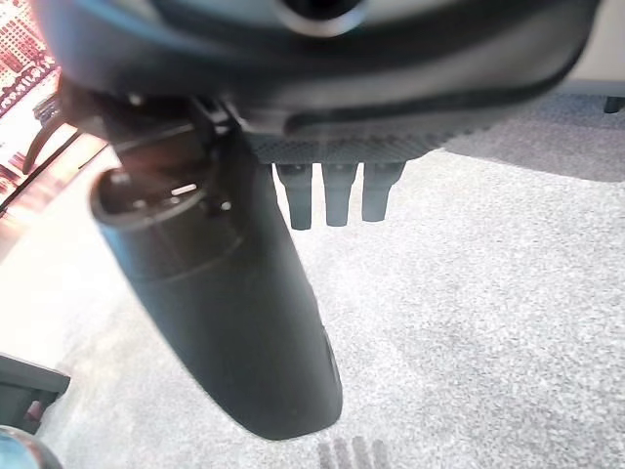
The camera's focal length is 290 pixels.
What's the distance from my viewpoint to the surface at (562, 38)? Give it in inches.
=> About 1.9 in from the camera.
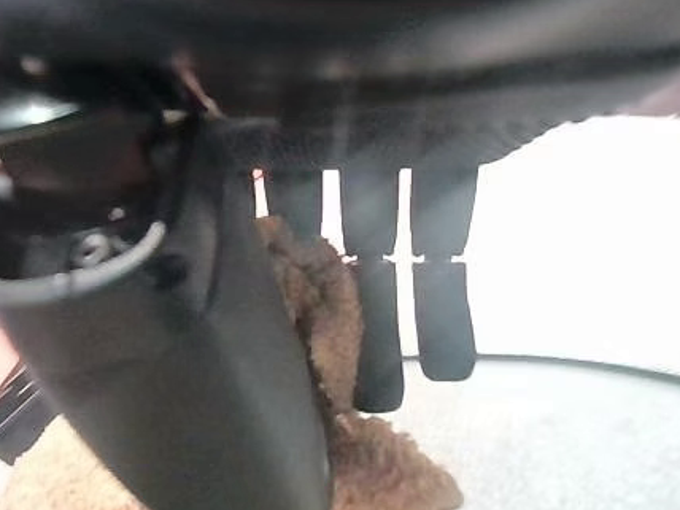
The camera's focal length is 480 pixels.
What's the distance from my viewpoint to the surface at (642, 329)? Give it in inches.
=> About 22.9 in from the camera.
